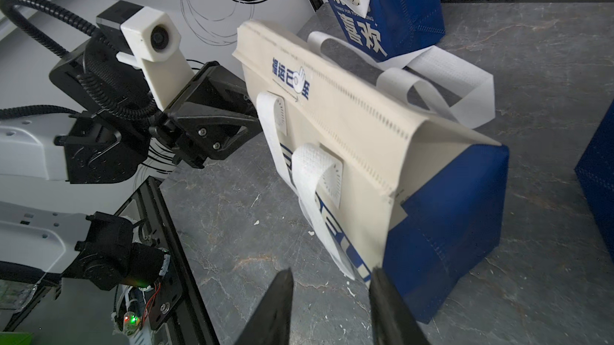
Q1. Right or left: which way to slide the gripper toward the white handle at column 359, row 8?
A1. Right.

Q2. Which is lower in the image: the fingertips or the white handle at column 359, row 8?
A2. The fingertips.

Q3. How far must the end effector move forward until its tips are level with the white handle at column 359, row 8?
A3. 405 mm.

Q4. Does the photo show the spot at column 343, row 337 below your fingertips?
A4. Yes.

